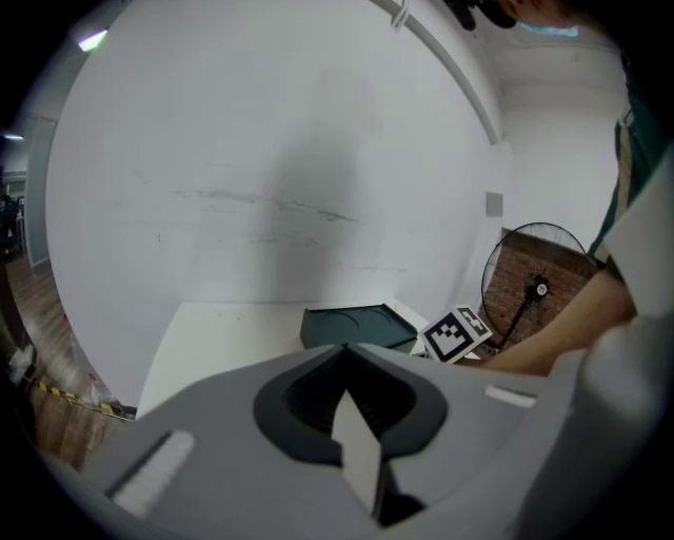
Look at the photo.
[INFO] sensor-to-wall seen at (210, 158) distance: 25.8 centimetres
[INFO] depth offset pixel (237, 237) relative to pixel (302, 358): 26.9 centimetres
[INFO] less depth (pixel (339, 310) vs pixel (364, 222)): pixel (339, 310)
[INFO] depth at pixel (339, 192): 43.2 centimetres
[INFO] straight-line distance pixel (237, 237) to the wall seen at (210, 158): 20.1 centimetres
[INFO] distance pixel (302, 358) to pixel (372, 204): 50.5 centimetres
[INFO] 3D distance between pixel (339, 310) and pixel (364, 222): 29.7 centimetres
